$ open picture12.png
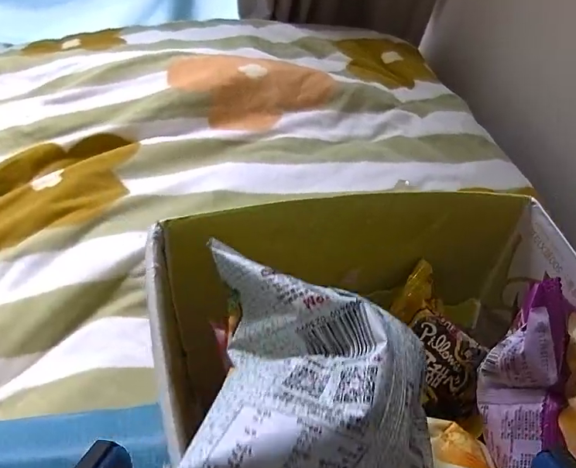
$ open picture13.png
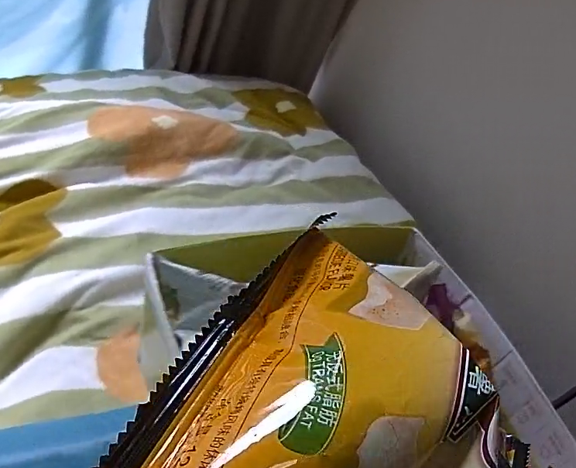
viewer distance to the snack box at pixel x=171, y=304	26.4 cm
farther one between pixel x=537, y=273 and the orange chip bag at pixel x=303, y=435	pixel x=537, y=273
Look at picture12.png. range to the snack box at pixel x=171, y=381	17.7 cm
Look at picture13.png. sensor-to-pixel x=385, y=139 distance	118.5 cm
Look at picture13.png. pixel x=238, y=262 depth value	33.7 cm
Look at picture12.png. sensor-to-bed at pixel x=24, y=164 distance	64.2 cm
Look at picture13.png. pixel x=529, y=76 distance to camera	81.9 cm
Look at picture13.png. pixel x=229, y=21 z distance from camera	124.0 cm
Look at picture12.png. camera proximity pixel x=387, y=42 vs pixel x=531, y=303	pixel x=531, y=303
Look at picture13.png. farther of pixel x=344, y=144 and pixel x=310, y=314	pixel x=344, y=144
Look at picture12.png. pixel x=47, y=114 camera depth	71.0 cm
